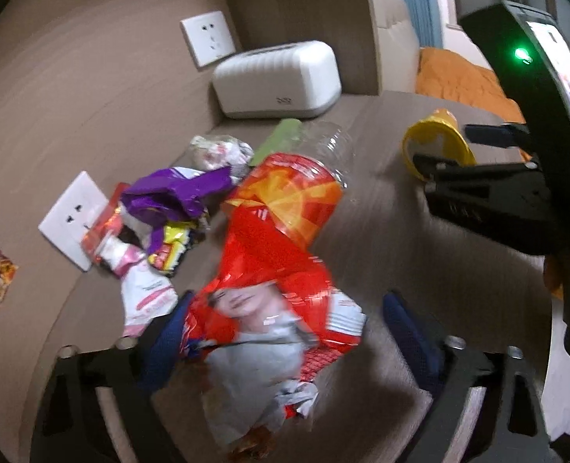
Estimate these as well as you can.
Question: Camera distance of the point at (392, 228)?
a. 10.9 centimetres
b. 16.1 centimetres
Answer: b.

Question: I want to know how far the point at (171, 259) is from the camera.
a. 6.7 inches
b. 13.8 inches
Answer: a.

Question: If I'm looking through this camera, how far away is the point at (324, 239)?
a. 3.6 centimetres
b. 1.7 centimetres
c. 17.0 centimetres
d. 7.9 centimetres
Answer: c.

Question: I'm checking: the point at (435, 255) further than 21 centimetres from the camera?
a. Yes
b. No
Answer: b.

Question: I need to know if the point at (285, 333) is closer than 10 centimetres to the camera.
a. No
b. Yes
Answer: b.

